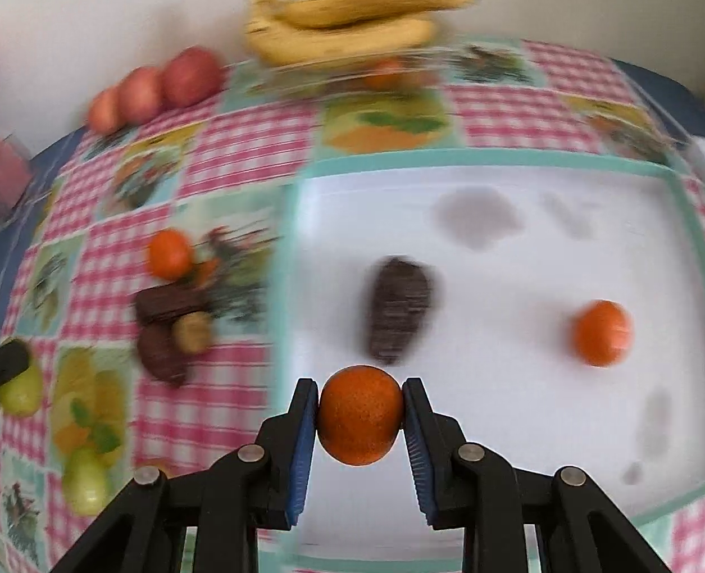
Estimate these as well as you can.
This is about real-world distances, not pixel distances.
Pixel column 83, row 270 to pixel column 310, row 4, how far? 13.3 inches
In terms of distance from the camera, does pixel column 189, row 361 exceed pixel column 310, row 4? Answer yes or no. No
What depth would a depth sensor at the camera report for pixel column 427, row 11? 9.7 inches
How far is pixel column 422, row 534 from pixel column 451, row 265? 6.2 inches
